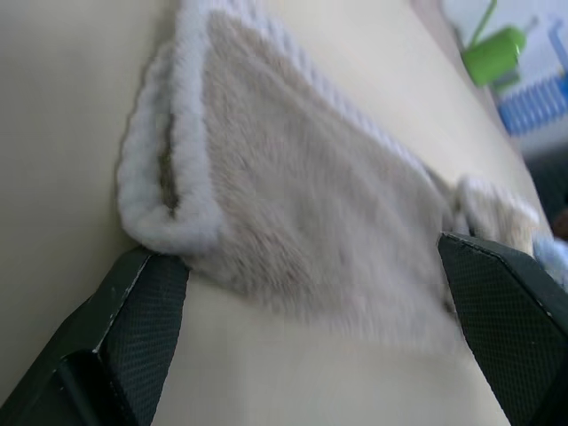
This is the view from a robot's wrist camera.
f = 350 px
the point at (366, 146) depth estimate - 18.9 centimetres
distant one of the point at (247, 51), the point at (452, 264) - the point at (247, 51)
the point at (153, 226) z distance from camera - 8.1 centimetres
the point at (94, 28) z-depth - 10.0 centimetres
